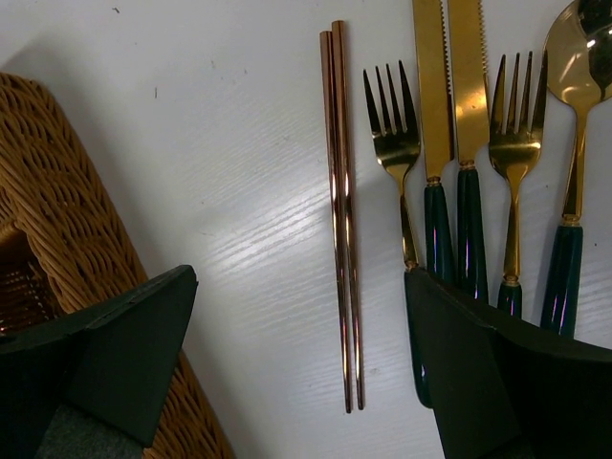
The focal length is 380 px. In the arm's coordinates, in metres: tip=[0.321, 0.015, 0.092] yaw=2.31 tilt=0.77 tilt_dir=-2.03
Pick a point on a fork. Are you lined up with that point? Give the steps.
Fork: pixel (514, 143)
Spot straight below the gripper: (349, 239)
Error right in the picture ≈ 0.082 m
Error up in the picture ≈ 0.053 m
Picture right, in the arm's axes = (cos(yaw), sin(yaw)) = (cos(2.31), sin(2.31)) = (-0.674, 0.739)
Picture up, in the arm's axes = (-sin(yaw), cos(yaw)) = (-0.739, -0.674)
Move = error right * picture right + error up * picture up = 0.082 * (-0.674, 0.739) + 0.053 * (-0.739, -0.674) = (-0.094, 0.025) m
Goal = tip + move = (0.321, 0.015) + (-0.094, 0.025) = (0.227, 0.040) m
Distance to move = sqrt((-0.094)^2 + 0.025^2) = 0.097 m
Lined up (within 0.02 m)? 0.097 >= 0.02, so no
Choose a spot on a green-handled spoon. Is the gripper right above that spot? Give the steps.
Green-handled spoon: pixel (579, 42)
Spot straight below the gripper: (349, 239)
Error right in the picture ≈ 0.105 m
Error up in the picture ≈ 0.097 m
Picture right, in the arm's axes = (cos(yaw), sin(yaw)) = (cos(2.31), sin(2.31)) = (-0.674, 0.739)
Picture up, in the arm's axes = (-sin(yaw), cos(yaw)) = (-0.739, -0.674)
Move = error right * picture right + error up * picture up = 0.105 * (-0.674, 0.739) + 0.097 * (-0.739, -0.674) = (-0.142, 0.012) m
Goal = tip + move = (0.321, 0.015) + (-0.142, 0.012) = (0.179, 0.027) m
Distance to move = sqrt((-0.142)^2 + 0.012^2) = 0.143 m
Lined up (within 0.02 m)? 0.143 >= 0.02, so no
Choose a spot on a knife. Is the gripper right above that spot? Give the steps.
Knife: pixel (469, 47)
Spot straight below the gripper: (349, 239)
Error right in the picture ≈ 0.059 m
Error up in the picture ≈ 0.100 m
Picture right, in the arm's axes = (cos(yaw), sin(yaw)) = (cos(2.31), sin(2.31)) = (-0.674, 0.739)
Picture up, in the arm's axes = (-sin(yaw), cos(yaw)) = (-0.739, -0.674)
Move = error right * picture right + error up * picture up = 0.059 * (-0.674, 0.739) + 0.100 * (-0.739, -0.674) = (-0.114, -0.024) m
Goal = tip + move = (0.321, 0.015) + (-0.114, -0.024) = (0.207, -0.009) m
Distance to move = sqrt((-0.114)^2 + (-0.024)^2) = 0.116 m
Lined up (within 0.02 m)? 0.116 >= 0.02, so no
